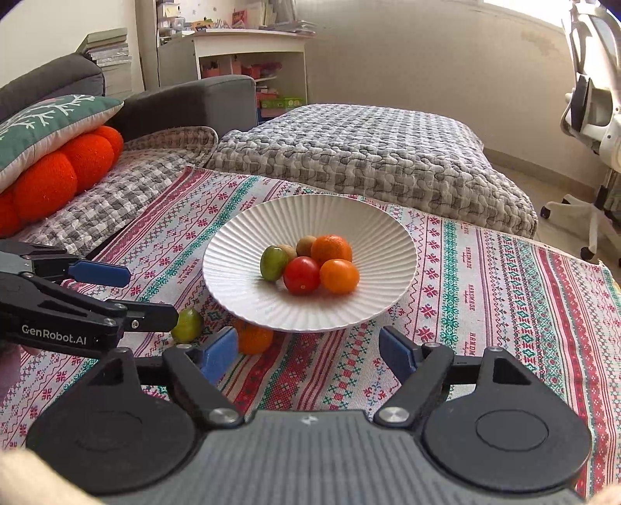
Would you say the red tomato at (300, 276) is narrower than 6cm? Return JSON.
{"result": true}

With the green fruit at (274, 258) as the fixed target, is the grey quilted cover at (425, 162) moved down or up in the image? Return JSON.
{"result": "down"}

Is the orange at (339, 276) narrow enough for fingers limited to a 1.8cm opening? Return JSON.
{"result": false}

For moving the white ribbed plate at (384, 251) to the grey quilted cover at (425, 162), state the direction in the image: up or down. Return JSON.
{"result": "up"}

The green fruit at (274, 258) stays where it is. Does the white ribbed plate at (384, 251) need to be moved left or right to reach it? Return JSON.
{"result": "left"}

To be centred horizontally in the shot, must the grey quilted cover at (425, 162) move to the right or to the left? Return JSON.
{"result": "left"}

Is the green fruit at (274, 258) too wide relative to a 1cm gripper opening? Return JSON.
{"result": true}

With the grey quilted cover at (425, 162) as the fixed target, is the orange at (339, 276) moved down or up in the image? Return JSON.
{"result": "up"}

